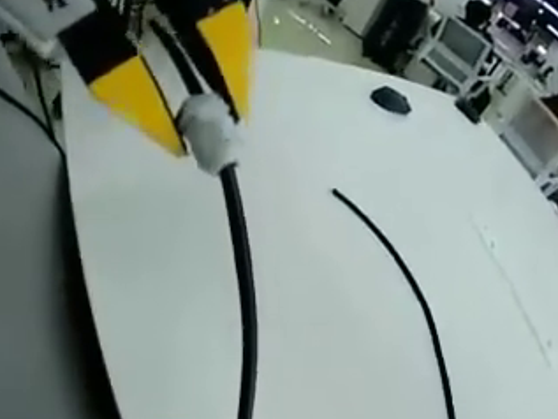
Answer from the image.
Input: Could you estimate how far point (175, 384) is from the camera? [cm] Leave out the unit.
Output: 23.5
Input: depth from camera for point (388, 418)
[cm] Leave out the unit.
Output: 27.8
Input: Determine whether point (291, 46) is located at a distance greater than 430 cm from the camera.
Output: No
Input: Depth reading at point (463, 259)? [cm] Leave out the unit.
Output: 48.4
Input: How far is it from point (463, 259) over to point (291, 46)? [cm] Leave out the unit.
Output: 280.8
